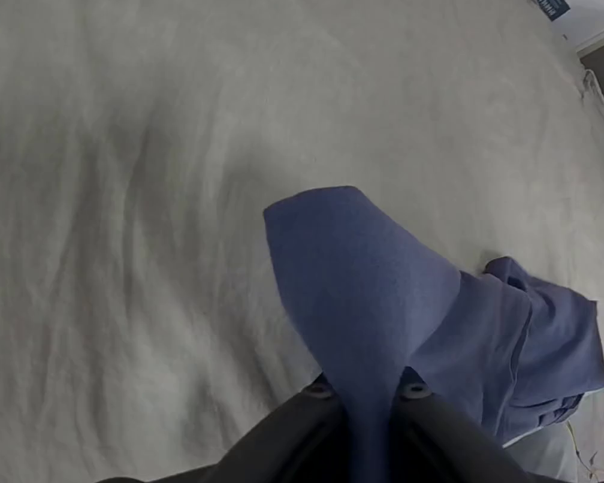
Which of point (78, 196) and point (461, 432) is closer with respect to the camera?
point (461, 432)

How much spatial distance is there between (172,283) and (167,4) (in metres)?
0.18

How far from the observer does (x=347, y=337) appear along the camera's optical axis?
111 millimetres

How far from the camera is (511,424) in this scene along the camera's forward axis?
22.6 centimetres

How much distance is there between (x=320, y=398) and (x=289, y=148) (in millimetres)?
155

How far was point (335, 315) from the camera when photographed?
11.6 centimetres

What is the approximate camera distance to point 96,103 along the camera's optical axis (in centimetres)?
15.5

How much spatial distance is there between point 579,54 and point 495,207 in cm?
129.7

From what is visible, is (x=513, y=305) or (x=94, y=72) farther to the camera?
(x=513, y=305)

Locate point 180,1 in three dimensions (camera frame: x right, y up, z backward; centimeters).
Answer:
(-9.1, 15.8, -18.6)

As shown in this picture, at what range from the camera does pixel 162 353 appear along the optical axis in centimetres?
15.3

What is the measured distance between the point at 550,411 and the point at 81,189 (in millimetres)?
414

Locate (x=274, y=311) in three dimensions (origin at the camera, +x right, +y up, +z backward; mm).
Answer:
(-16, -38, -183)

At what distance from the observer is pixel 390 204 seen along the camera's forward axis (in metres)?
0.24

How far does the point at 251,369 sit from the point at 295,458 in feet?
0.35

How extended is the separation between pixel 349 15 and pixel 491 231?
0.825ft

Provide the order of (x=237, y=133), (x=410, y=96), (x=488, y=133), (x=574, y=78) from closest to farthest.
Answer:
(x=237, y=133), (x=410, y=96), (x=488, y=133), (x=574, y=78)

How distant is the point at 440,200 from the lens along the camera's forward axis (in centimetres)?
26.8

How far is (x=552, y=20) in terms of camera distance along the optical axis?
86.9cm

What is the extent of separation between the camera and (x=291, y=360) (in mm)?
182

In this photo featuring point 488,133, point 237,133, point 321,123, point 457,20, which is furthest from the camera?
point 457,20

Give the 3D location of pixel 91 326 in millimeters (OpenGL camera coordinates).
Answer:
(-100, -40, -140)

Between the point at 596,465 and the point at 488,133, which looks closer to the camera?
the point at 488,133
